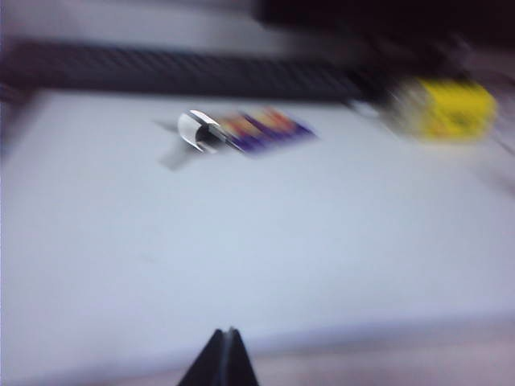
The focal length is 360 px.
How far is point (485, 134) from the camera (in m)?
0.483
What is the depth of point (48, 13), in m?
0.485
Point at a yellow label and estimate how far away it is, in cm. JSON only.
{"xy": [460, 112], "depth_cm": 41.7}
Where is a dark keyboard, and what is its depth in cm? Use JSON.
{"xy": [35, 64], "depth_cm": 41.3}
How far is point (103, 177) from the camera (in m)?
0.295
